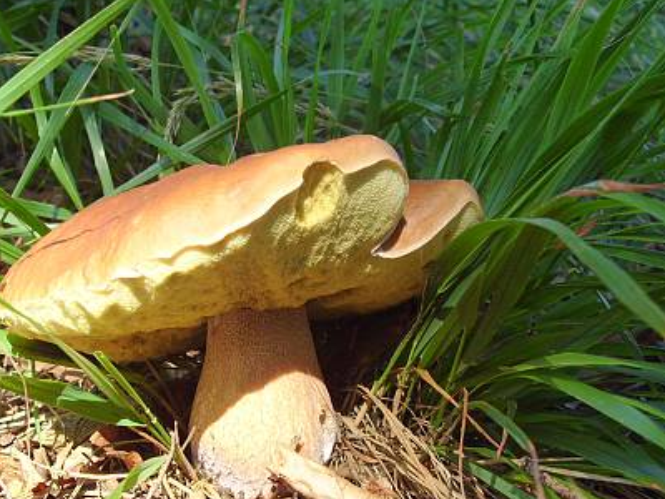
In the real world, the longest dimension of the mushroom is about 18.2 cm.
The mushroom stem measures 5.8 cm across.
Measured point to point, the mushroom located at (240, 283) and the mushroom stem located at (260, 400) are 6.3 cm apart.
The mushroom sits 37.2 cm from the camera.
